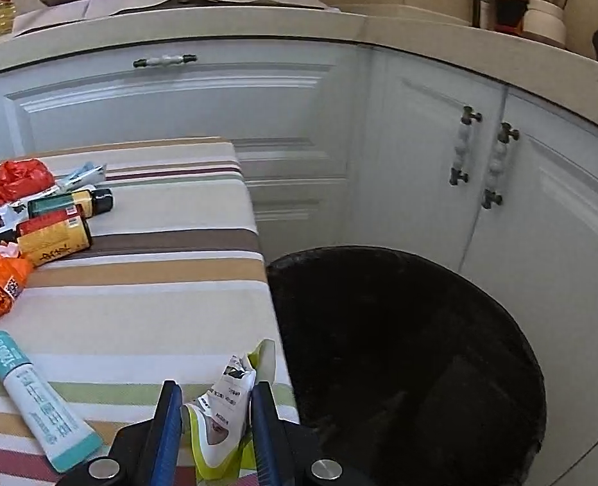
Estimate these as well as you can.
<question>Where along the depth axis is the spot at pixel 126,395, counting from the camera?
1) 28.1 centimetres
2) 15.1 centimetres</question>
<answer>2)</answer>
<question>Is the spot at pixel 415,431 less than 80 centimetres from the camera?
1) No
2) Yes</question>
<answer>2)</answer>
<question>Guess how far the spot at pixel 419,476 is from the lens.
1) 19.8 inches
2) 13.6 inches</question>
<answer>2)</answer>
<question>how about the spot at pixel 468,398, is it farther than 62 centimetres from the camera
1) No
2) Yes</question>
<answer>1)</answer>
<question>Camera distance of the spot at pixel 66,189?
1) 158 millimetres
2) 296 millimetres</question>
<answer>2)</answer>
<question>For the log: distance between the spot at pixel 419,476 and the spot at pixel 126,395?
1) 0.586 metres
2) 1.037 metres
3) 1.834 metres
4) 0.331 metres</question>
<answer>4)</answer>
